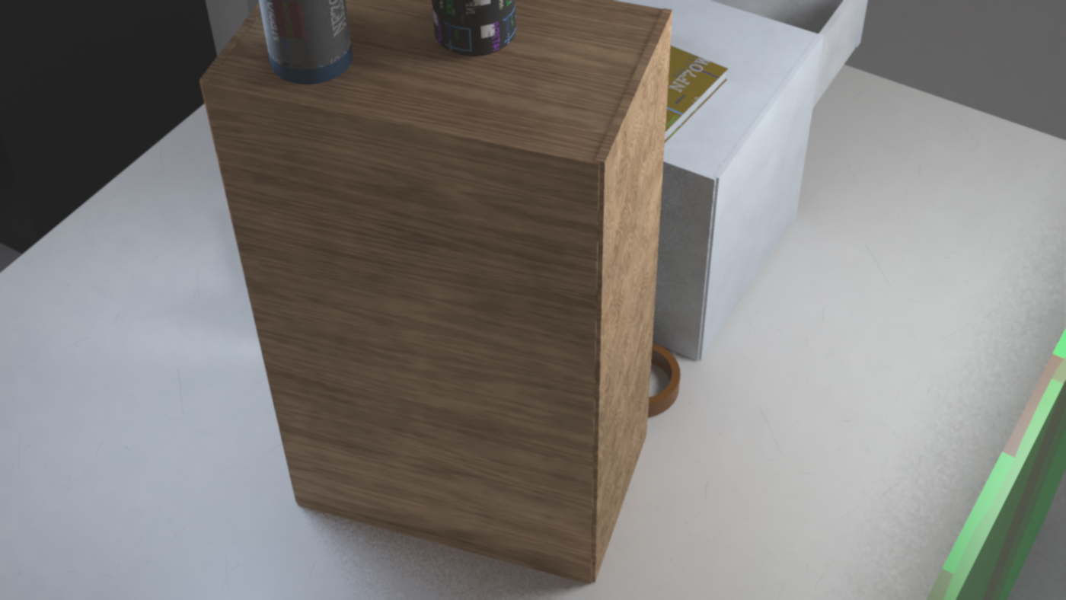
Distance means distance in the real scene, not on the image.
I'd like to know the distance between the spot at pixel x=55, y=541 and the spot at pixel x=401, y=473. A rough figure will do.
0.4 metres

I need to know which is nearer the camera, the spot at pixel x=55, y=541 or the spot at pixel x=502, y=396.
The spot at pixel x=502, y=396

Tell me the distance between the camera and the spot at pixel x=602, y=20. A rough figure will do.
1.2 metres

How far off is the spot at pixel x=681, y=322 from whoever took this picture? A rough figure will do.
1.7 metres

